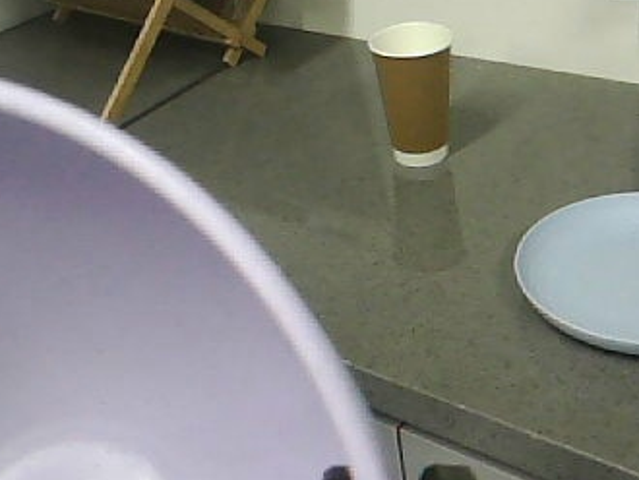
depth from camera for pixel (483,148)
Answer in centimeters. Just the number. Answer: 104.7
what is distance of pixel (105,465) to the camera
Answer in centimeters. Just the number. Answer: 17.6
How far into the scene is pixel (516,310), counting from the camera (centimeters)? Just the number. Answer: 78.9
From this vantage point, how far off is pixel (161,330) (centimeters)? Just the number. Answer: 16.3
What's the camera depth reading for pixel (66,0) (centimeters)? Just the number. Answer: 148.8
